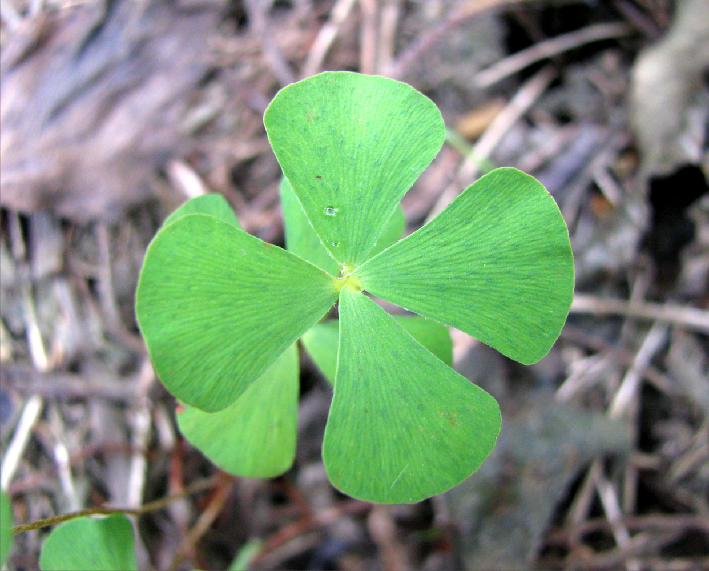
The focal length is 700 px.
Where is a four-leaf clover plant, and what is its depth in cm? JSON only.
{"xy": [345, 260], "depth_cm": 5.1}
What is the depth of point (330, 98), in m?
0.048
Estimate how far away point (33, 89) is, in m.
0.079
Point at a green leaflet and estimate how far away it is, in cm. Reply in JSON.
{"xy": [487, 266], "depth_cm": 4.8}
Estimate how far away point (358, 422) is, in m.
0.048
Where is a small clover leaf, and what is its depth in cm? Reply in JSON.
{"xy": [90, 545], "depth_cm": 5.4}
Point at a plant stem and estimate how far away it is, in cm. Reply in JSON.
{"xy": [119, 510], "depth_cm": 5.7}
